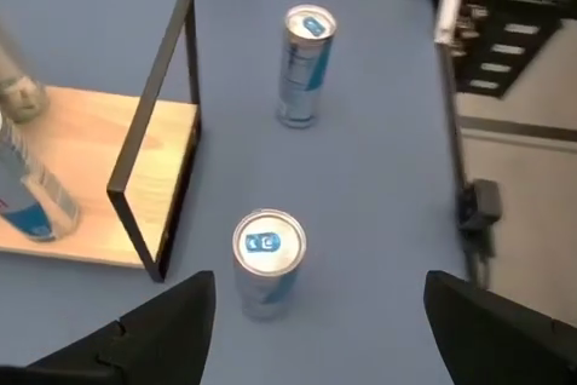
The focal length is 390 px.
the can fingertip range - 0.208 m
